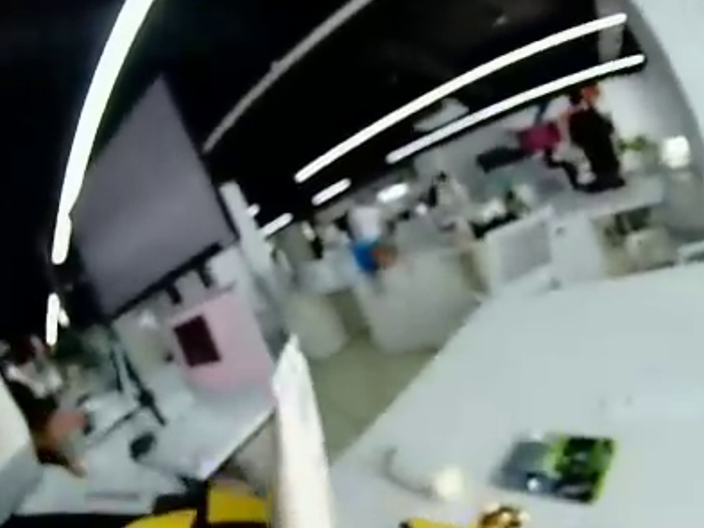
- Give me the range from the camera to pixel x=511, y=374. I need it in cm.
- 68.2 cm
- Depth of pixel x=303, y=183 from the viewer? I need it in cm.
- 563.7 cm
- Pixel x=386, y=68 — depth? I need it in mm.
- 3842 mm
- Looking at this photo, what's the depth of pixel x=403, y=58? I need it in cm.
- 372.5 cm
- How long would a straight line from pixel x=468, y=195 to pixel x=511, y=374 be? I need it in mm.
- 4696 mm
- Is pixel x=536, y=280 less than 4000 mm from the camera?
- yes
